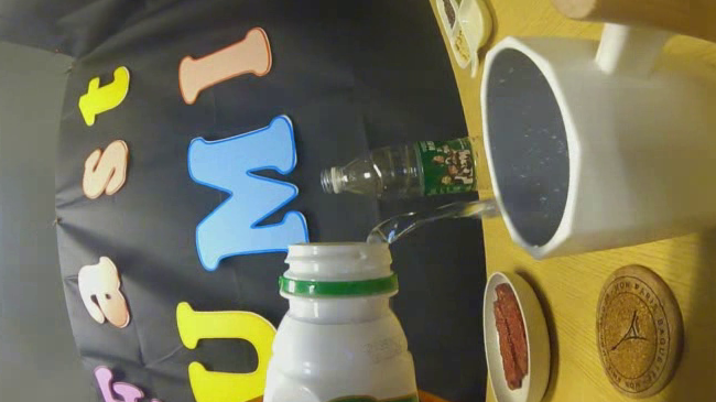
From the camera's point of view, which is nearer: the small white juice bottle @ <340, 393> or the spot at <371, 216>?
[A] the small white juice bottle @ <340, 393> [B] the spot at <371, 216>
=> A
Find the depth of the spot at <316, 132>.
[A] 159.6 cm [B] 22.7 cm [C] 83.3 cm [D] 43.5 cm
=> C
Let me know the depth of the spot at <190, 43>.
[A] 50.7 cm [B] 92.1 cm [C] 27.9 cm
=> B
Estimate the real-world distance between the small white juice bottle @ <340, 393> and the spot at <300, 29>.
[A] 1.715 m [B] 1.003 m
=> B
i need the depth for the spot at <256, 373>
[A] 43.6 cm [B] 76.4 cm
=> B
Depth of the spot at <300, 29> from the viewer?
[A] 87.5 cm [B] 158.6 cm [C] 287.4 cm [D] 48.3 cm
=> A
